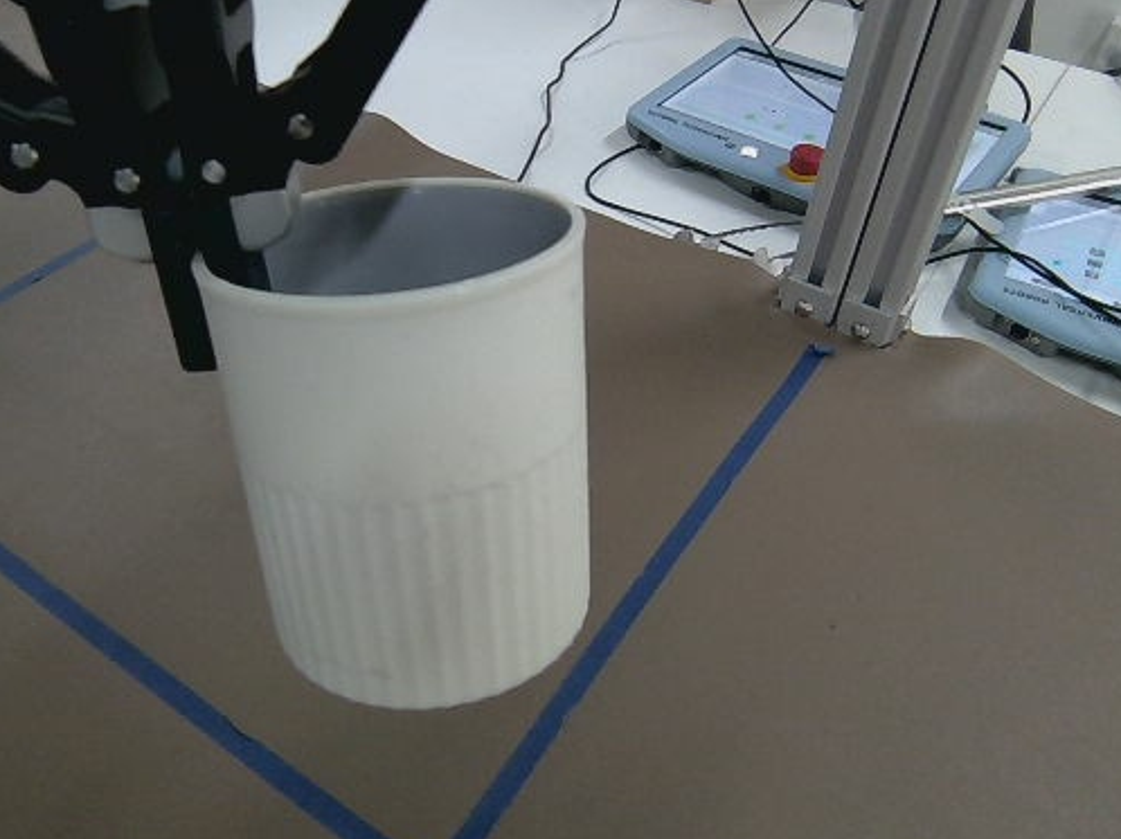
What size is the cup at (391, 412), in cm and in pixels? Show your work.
Actual span ≈ 12.5 cm
Edge pixels: (388, 183), (395, 707)
Span in the image = sqrt((395 - 388)^2 + (707 - 183)^2) = 524 px
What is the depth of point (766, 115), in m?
0.933
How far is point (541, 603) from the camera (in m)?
0.236
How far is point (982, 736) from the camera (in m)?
0.402
